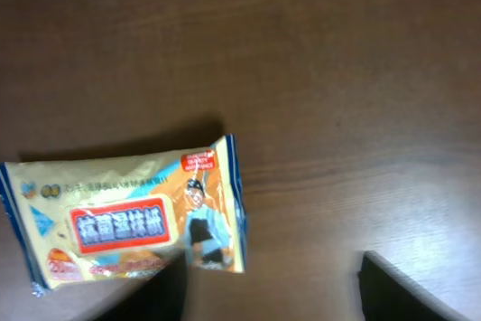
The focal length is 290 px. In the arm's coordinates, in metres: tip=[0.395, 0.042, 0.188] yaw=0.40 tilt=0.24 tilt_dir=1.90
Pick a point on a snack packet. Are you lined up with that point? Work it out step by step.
Snack packet: pixel (107, 213)
Spot straight below the gripper: (270, 155)
Gap right in the image ≈ -0.147 m
Gap up in the image ≈ -0.048 m
Image right, in the arm's axes = (cos(yaw), sin(yaw)) = (cos(0.40), sin(0.40)) = (0.921, 0.389)
Image up, in the arm's axes = (-sin(yaw), cos(yaw)) = (-0.389, 0.921)
Move = gap right * image right + gap up * image up = -0.147 * (0.921, 0.389) + (-0.048) * (-0.389, 0.921) = (-0.117, -0.101) m
New position = tip + move = (0.395, 0.042) + (-0.117, -0.101) = (0.278, -0.059) m
Length of the move = sqrt((-0.117)^2 + (-0.101)^2) = 0.155 m
Lined up (within 0.02 m)? 0.155 >= 0.02, so no
